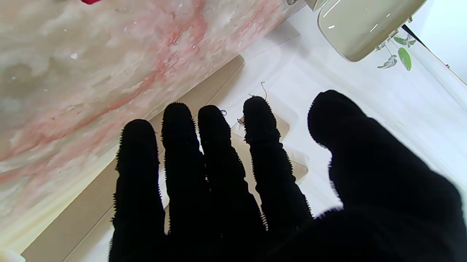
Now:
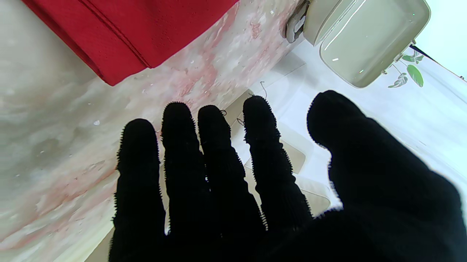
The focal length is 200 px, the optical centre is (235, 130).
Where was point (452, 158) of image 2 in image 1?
[425, 139]
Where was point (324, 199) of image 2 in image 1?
[303, 167]
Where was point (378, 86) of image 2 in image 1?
[368, 65]
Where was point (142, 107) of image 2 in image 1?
[124, 49]
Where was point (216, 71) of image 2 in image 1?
[206, 24]
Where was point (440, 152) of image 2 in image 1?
[415, 133]
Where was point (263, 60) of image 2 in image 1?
[257, 23]
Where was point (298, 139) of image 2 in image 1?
[284, 110]
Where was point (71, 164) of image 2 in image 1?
[47, 100]
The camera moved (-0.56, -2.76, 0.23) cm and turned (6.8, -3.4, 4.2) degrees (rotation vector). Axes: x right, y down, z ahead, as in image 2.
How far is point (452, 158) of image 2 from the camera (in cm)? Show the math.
In image 1: (425, 139)
Lens distortion: too large to triangulate
Depth ~ 60.9 cm
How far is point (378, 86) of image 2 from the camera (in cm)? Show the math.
In image 1: (368, 65)
Lens distortion: small
Without the rotation = (368, 65) rotated by (-6.8, 3.4, -4.2) degrees = (376, 78)
Parallax in y = 78 - 86 = -8 px, too small to triangulate
Depth ~ 71.7 cm
